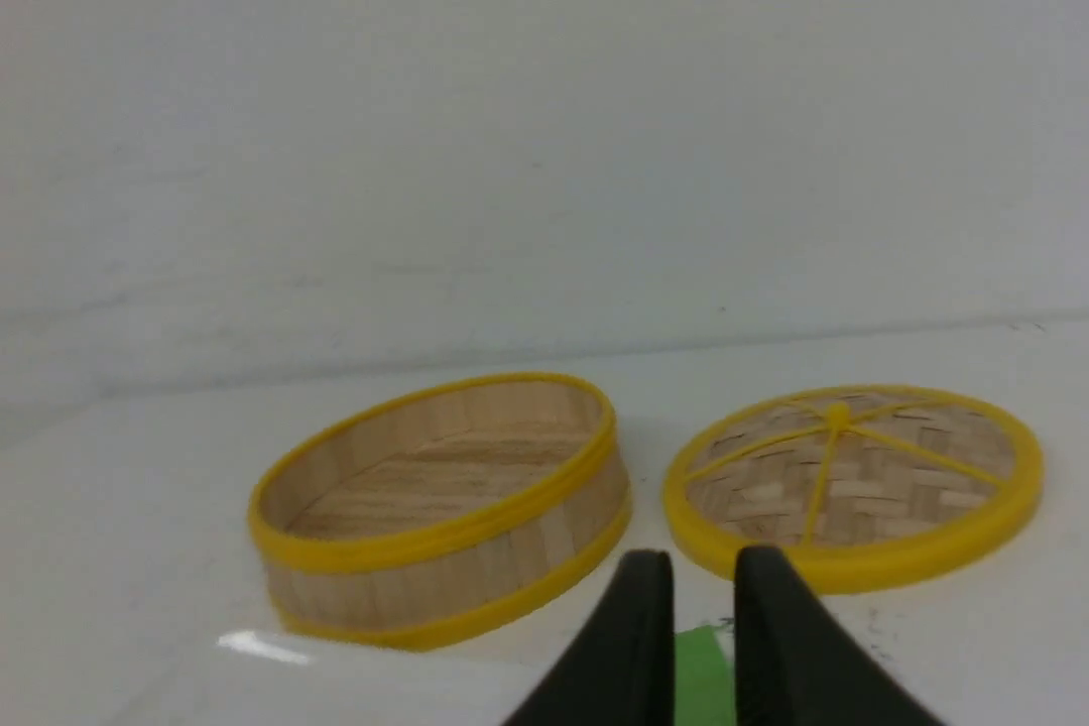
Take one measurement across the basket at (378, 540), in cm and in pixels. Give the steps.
Actual size ≈ 20.6 cm
Opposite edges: (264, 566), (622, 463)
Apparent size = sqrt((622 - 264)^2 + (566 - 463)^2) = 373 px
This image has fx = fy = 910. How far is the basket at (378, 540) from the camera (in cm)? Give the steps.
Depth = focal length * actual size / apparent size = 910 * 20.6 / 373 = 50.3 cm
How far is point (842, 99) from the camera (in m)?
0.714
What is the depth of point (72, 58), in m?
0.886
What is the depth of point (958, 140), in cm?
70.4
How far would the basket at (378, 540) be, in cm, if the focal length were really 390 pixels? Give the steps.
Depth = focal length * actual size / apparent size = 390 * 20.6 / 373 = 21.5 cm
